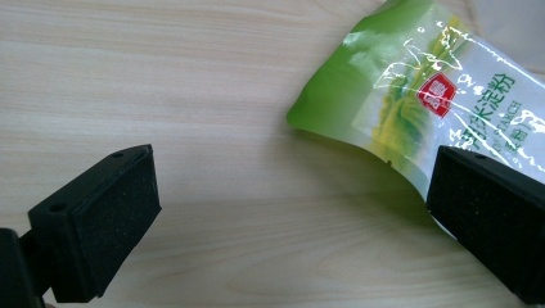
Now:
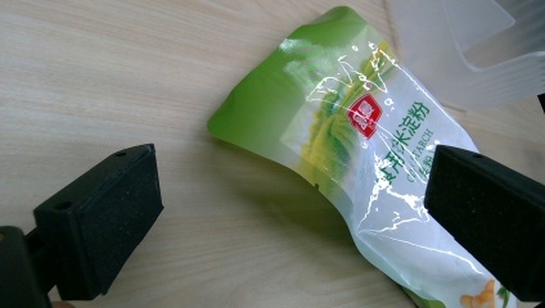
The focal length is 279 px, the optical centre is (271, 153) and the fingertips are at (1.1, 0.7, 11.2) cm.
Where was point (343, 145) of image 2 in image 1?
[414, 125]
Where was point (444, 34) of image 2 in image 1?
out of view
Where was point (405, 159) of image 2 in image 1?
[487, 135]
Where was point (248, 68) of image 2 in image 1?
[316, 66]
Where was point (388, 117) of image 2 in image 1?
[465, 94]
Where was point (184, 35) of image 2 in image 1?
[258, 46]
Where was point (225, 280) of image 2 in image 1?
[311, 252]
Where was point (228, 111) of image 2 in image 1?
[302, 105]
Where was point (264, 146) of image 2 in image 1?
[337, 131]
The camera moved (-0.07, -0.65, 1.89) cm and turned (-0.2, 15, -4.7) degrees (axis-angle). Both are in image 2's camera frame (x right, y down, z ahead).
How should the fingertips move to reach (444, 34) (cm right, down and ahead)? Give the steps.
Same point in image 1: out of view, so can't triangulate
Estimated depth ~ 22.3 cm
Right of the camera ~ 14.0 cm
Down from the camera ~ -9.7 cm
From the fingertips = (right, down, depth) - fingertips = (14.0, -9.7, 22.3) - (1.1, 0.7, 11.2) = (12.9, -10.4, 11.1) cm
Between the fingers? no
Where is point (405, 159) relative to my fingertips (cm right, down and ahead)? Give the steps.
Same point in image 1: (487, 135)
Lens distortion: small, but the parallax is too slight for a reliable depth
Estimated depth ~ 17.0 cm
Right of the camera = (x - centre x) * depth / focal length = (405 - 271) * 17.0 / 279 = 8.2 cm
Down from the camera = (y - centre y) * depth / focal length = (159 - 153) * 17.0 / 279 = 0.4 cm
From the fingertips = (right, down, depth) - fingertips = (8.2, 0.4, 17.0) - (1.1, 0.7, 11.2) = (7.1, -0.3, 5.8) cm
Between the fingers? no
